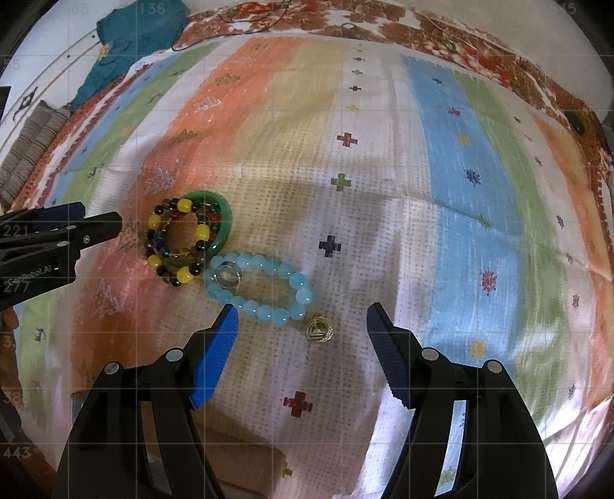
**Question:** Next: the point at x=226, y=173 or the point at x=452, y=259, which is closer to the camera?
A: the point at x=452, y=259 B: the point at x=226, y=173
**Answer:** A

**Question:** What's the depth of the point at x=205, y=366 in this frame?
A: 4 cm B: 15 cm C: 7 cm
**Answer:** C

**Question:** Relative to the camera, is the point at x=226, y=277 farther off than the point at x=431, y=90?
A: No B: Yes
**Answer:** A

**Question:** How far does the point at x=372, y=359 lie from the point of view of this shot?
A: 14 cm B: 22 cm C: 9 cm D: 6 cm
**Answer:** A

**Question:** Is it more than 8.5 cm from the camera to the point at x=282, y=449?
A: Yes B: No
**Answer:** A

